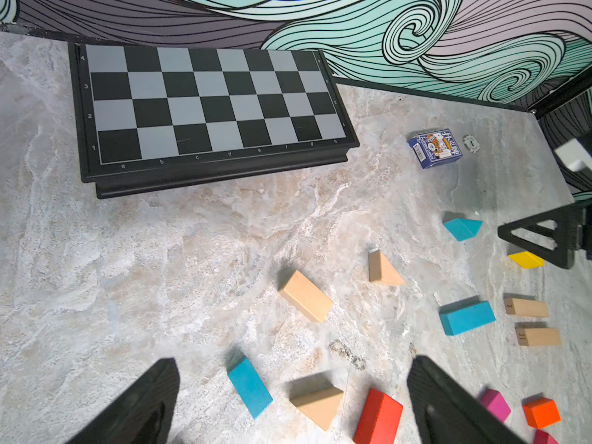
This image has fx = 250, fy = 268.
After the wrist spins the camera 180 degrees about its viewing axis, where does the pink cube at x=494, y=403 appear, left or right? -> left
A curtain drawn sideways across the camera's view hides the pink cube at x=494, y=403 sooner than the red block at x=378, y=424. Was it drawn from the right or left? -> right
